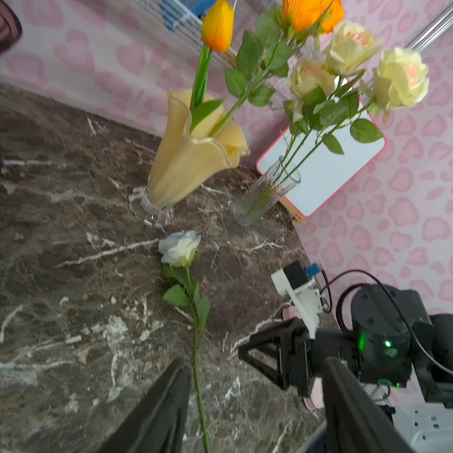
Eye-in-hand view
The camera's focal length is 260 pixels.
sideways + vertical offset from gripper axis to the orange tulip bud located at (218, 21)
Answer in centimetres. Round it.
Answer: 4 centimetres to the left, then 15 centimetres up
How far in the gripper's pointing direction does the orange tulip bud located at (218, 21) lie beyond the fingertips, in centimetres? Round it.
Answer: approx. 28 centimetres
